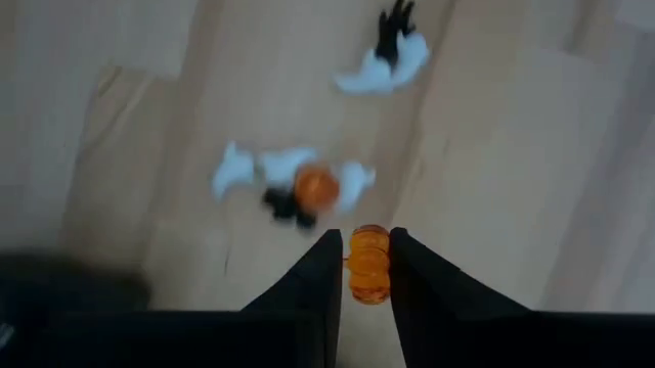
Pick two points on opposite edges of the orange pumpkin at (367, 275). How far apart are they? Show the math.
Real span ≈ 2.3 cm
Edge pixels: (366, 225), (368, 304)
Span in pixels = sqrt((368 - 366)^2 + (304 - 225)^2) = 79 px
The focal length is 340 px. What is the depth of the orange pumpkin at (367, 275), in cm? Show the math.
Distance = focal length * real span / span in pixels = 340 * 2.3 / 79 = 9.9 cm
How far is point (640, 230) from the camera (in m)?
0.214
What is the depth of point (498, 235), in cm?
20.9
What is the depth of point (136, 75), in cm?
18.6
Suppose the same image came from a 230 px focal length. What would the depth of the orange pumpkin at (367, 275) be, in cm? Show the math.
Distance = focal length * real span / span in pixels = 230 * 2.3 / 79 = 6.7 cm
